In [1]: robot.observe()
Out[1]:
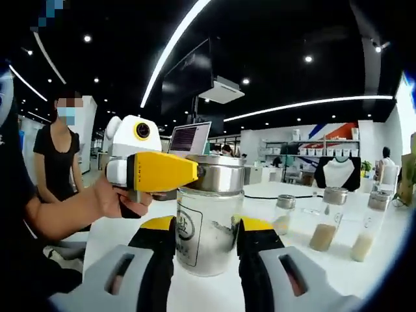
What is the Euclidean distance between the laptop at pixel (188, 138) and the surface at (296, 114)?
198.9 in.

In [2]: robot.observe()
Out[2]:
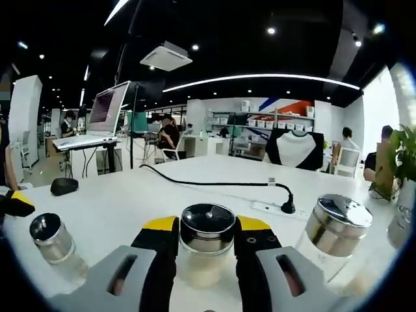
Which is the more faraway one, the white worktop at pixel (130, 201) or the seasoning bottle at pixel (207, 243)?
The white worktop.

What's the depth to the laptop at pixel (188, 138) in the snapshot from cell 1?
32.2 in.

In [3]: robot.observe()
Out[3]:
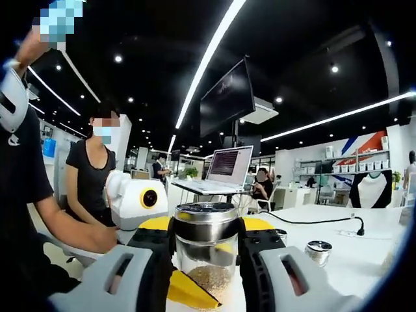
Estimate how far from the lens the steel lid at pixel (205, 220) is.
3.2 in.

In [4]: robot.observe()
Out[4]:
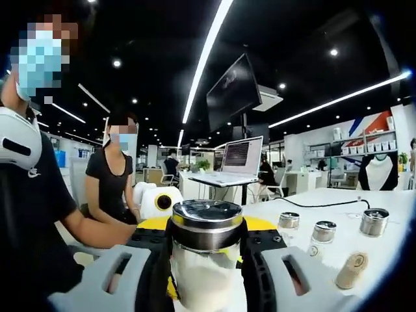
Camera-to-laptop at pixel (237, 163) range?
33.7 in.

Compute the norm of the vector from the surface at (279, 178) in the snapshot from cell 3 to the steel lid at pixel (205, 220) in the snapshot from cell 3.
225.5 in.

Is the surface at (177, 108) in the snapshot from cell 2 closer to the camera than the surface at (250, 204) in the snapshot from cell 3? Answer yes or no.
No.

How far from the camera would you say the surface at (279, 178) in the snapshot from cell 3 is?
194.6 in.

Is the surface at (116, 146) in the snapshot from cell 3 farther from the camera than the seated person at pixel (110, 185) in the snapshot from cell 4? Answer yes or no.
Yes.

